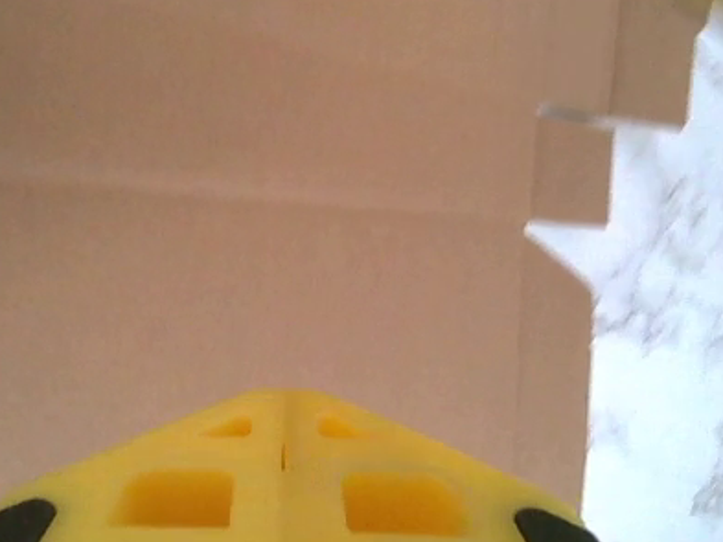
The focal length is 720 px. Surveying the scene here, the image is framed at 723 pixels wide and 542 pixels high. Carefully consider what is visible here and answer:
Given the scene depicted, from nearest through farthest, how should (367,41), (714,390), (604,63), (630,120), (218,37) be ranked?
(218,37) < (367,41) < (604,63) < (630,120) < (714,390)

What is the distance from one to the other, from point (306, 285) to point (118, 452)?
5.59 inches

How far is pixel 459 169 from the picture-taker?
265 mm

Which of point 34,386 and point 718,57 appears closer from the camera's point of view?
point 34,386

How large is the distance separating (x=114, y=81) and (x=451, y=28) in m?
0.136

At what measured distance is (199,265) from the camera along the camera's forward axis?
0.186 metres

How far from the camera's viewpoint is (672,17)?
393 millimetres

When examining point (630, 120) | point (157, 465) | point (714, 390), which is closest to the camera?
point (157, 465)

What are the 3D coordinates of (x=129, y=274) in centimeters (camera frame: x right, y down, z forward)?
(-5.7, 0.1, 17.2)

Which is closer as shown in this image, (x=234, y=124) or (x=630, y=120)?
(x=234, y=124)

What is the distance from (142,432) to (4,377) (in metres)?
0.039

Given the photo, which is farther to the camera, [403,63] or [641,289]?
[641,289]

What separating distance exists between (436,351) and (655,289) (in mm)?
186

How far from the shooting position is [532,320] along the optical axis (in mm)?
310

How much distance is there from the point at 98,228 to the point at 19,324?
28 millimetres

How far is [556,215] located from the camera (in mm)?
318

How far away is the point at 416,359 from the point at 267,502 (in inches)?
7.53

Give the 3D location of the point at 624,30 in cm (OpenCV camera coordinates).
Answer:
(12.7, -11.7, 35.4)

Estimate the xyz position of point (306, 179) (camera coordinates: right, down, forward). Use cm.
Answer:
(-1.6, -2.7, 21.1)

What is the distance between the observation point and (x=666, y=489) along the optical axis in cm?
42.6

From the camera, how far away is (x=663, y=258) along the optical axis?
1.324ft

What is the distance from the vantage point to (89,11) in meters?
0.156

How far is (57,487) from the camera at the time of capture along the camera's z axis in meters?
0.066
